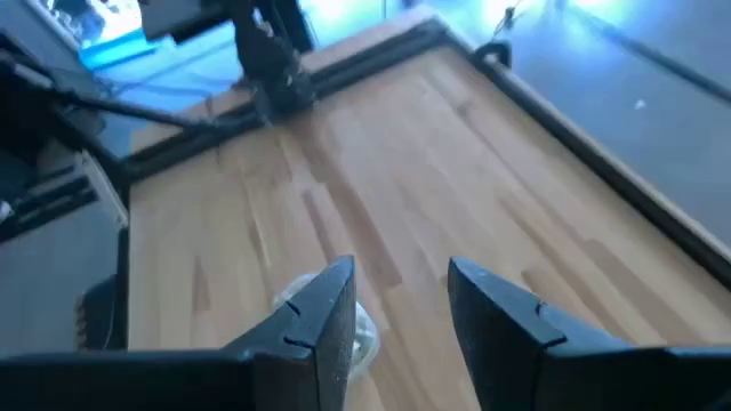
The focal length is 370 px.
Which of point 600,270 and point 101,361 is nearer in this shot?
point 101,361

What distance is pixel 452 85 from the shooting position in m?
0.706

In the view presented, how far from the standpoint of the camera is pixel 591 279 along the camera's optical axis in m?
0.452

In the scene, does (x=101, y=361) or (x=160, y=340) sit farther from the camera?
(x=160, y=340)

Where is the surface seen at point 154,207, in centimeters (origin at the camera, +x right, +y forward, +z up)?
(-40.8, 69.4, -0.3)

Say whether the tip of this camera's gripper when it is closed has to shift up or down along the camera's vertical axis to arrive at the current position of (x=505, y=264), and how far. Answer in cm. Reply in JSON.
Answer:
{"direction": "down", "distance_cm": 5.8}

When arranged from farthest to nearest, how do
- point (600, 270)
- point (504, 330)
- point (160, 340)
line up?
point (160, 340) → point (600, 270) → point (504, 330)

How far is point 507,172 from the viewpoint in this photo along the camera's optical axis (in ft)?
1.857

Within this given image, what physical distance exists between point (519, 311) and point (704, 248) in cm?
51.0

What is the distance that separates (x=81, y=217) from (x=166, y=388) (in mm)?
961

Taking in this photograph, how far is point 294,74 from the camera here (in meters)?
0.713

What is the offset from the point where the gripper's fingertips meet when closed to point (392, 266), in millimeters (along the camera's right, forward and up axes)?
(18, 411, -66)

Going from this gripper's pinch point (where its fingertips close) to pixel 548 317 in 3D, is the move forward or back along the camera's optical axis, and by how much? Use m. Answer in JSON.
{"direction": "back", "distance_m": 0.041}

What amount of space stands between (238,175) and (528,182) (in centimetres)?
50.4

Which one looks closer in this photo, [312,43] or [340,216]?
[340,216]

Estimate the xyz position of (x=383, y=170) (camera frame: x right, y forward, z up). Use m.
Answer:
(0.018, 0.623, 0.059)

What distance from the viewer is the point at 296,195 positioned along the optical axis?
63.3 centimetres

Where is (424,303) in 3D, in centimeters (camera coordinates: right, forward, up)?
(6.7, 48.1, -12.6)

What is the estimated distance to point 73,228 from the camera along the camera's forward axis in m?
0.795

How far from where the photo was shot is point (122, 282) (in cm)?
60.7

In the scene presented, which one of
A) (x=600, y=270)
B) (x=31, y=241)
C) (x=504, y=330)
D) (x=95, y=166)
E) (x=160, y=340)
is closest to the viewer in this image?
(x=504, y=330)

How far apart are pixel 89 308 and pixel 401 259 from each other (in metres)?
0.514

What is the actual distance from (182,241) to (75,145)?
0.268 metres

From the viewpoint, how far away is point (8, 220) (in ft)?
2.441

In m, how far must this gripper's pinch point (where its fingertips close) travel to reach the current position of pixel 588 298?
0.424

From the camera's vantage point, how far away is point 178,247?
24.60 inches

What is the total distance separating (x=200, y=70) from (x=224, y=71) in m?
0.088
